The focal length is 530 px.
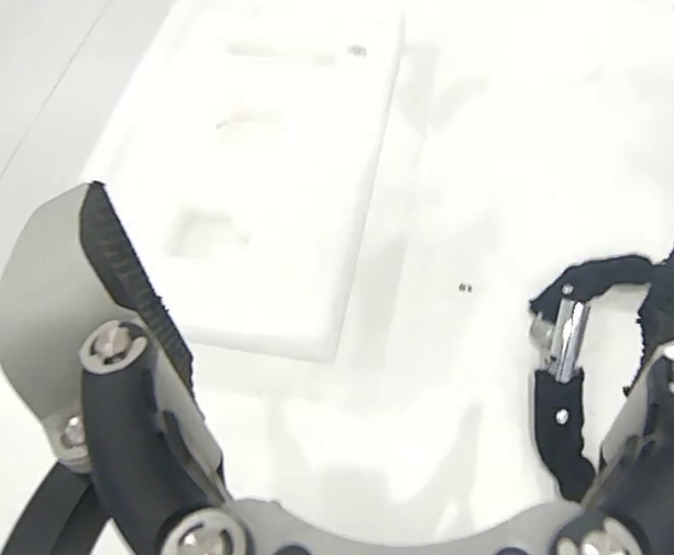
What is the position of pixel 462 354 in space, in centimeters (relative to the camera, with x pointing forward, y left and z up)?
(35.2, -8.3, -5.1)

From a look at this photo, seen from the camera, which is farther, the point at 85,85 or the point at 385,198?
the point at 85,85

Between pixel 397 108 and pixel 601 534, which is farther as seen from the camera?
pixel 397 108

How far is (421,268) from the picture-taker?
1.240 ft

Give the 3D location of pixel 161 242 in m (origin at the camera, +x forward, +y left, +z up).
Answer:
(0.377, 0.120, 0.025)

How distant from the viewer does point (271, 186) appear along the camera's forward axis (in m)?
0.383

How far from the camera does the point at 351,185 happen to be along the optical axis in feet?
1.213

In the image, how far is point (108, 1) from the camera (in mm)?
1389

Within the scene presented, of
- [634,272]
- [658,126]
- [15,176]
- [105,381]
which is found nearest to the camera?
[105,381]

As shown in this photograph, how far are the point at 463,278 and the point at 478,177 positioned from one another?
87 millimetres

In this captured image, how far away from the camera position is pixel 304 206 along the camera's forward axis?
37.1 centimetres

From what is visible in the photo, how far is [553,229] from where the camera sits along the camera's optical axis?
377mm

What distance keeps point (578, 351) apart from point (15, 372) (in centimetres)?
29.7

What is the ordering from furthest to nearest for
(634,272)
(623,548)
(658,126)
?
(658,126)
(634,272)
(623,548)

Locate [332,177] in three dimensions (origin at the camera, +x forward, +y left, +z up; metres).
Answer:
(0.377, 0.003, 0.071)

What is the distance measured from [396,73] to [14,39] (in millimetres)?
1364

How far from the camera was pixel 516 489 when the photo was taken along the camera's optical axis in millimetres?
318

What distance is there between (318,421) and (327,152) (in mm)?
186

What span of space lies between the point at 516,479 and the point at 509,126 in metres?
0.266

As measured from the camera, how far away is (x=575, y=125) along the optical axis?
40.8 cm

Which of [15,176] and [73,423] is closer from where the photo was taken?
[73,423]

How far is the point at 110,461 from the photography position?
0.080 meters

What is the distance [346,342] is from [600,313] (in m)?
0.176
